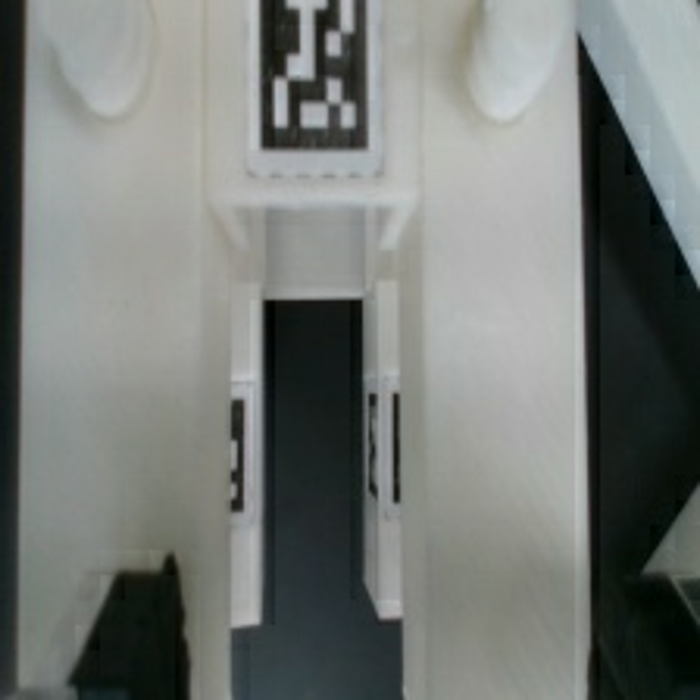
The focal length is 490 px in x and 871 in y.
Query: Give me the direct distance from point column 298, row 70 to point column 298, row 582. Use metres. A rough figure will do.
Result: 0.15 m
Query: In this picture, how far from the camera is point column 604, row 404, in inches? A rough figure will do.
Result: 9 in
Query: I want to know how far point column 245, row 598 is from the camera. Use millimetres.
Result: 183 mm
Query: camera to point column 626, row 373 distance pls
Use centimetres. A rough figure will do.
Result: 22 cm
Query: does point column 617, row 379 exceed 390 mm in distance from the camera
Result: No
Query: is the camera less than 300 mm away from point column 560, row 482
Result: Yes
